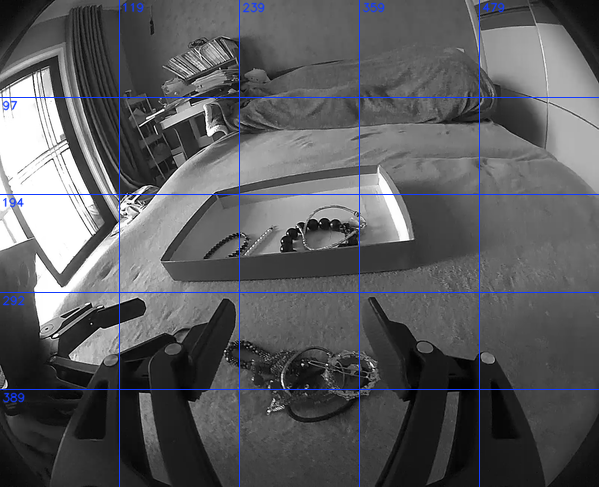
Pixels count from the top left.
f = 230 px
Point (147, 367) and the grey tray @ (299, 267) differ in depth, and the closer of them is point (147, 367).
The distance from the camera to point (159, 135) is 180.1 centimeters.
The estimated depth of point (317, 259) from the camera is 21.4 centimeters.
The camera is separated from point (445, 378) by 5.4 centimeters.
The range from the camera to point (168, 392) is 5.0 centimeters.
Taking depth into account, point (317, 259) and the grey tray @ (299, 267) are 2.1 centimeters apart.
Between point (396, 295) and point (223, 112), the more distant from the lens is point (223, 112).
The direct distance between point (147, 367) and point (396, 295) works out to 19.3 centimeters.
